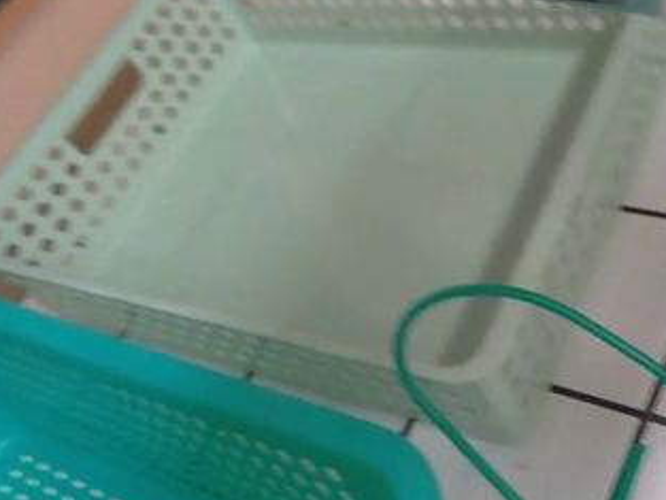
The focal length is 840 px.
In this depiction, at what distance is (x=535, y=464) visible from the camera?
0.338 meters

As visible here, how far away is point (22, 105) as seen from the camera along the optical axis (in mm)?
582

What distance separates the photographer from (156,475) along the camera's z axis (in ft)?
1.344

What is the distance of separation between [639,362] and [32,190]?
352 millimetres

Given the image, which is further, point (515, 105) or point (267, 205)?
point (267, 205)

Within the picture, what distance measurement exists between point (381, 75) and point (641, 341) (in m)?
0.257

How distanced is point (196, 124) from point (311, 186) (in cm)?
12.3

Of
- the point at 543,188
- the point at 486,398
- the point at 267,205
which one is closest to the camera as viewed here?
the point at 486,398

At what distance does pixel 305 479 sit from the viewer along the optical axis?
0.295m

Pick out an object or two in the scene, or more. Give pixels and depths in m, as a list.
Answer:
- pale green basket (107, 115): 0.541 m

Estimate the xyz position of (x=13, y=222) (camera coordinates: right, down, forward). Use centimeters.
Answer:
(-17.6, -1.5, 50.4)

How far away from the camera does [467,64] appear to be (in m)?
0.502

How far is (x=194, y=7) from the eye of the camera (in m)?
0.581

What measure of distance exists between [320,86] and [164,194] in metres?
0.120

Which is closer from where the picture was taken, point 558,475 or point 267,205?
point 558,475

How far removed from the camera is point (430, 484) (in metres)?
0.239

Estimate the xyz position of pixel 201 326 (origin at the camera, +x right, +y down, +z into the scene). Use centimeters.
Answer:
(-5.5, 3.3, 36.8)

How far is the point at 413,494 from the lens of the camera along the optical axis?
0.785 ft
